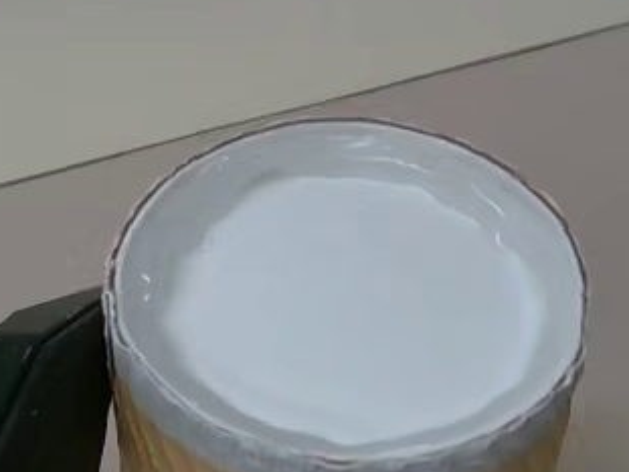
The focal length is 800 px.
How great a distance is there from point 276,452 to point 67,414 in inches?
0.92

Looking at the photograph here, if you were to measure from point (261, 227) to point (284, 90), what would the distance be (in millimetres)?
172

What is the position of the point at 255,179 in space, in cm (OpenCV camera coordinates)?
(-0.7, -0.7, 10.3)

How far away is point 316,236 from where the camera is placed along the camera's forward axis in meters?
0.097

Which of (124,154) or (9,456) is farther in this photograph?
(124,154)

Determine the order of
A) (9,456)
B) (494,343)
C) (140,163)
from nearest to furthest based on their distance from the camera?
1. (9,456)
2. (494,343)
3. (140,163)

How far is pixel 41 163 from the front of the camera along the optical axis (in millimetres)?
235

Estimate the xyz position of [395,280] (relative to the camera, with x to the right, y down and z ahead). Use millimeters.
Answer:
(9, 5, 92)

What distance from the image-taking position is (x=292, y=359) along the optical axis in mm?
83

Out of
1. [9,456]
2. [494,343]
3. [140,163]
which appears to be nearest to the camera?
[9,456]

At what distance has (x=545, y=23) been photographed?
11.66 inches

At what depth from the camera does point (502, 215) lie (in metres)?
0.100

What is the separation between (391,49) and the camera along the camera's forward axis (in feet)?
0.926

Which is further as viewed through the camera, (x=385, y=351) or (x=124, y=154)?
(x=124, y=154)

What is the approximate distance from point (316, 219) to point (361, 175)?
1.0cm

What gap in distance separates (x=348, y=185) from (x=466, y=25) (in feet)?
0.688

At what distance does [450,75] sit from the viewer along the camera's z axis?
27.2 cm

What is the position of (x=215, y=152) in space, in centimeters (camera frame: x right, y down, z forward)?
(-1.3, -1.1, 10.5)

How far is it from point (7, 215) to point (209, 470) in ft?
0.525

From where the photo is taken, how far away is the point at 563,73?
0.273 m

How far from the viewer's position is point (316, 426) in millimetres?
76

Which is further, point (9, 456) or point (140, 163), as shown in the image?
point (140, 163)
